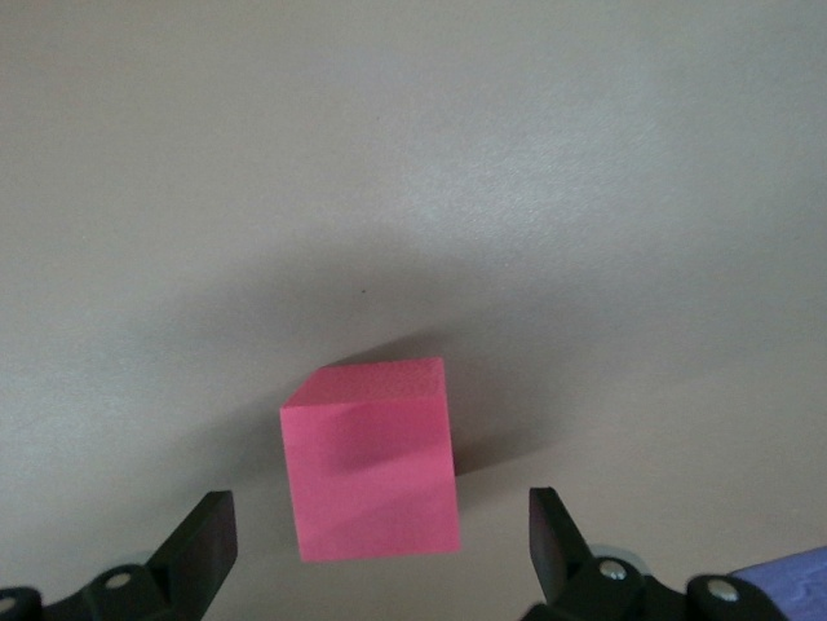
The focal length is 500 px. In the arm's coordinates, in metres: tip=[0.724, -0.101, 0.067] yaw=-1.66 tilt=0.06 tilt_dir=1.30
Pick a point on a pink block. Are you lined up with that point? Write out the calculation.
Pink block: at (366, 432)
Going straight down, the gripper lands at: (388, 476)
Gap right in the image ≈ -0.007 m
Gap up in the image ≈ 0.016 m
Image right, in the arm's axes = (cos(yaw), sin(yaw)) = (cos(-1.66), sin(-1.66)) = (-0.089, -0.996)
Image up, in the arm's axes = (-sin(yaw), cos(yaw)) = (0.996, -0.089)
Move = gap right × image right + gap up × image up = -0.007 × (-0.089, -0.996) + 0.016 × (0.996, -0.089) = (0.017, 0.006) m
Target = tip + move = (0.724, -0.101) + (0.017, 0.006) = (0.741, -0.095) m
Distance to move = √(0.017² + 0.006²) = 0.018 m
Lined up (within 0.02 m)? 0.018 < 0.02, so yes
